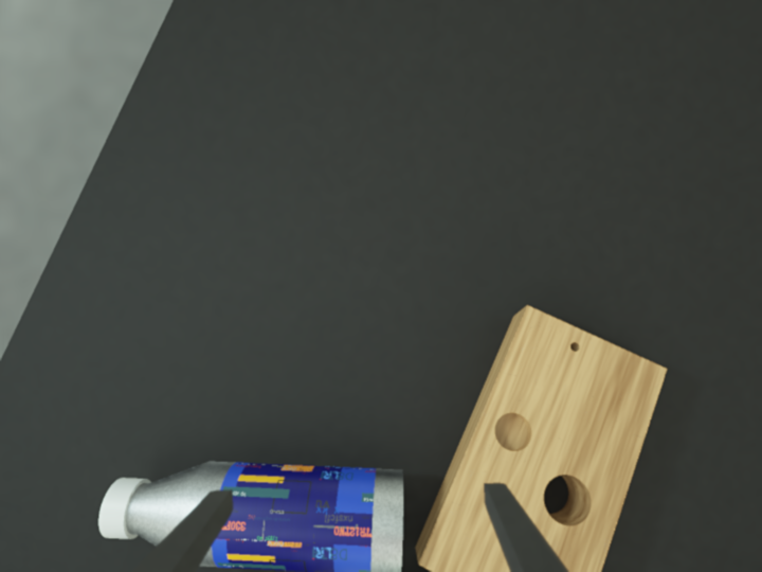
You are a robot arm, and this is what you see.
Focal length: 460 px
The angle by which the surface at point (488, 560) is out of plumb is 90°.
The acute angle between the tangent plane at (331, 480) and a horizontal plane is 54°.
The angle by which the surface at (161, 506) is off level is 26°.
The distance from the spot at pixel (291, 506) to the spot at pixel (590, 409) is 17.0 cm.
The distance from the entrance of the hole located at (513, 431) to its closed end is 0.8 cm.
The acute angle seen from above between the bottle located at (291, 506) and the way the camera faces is 84°.
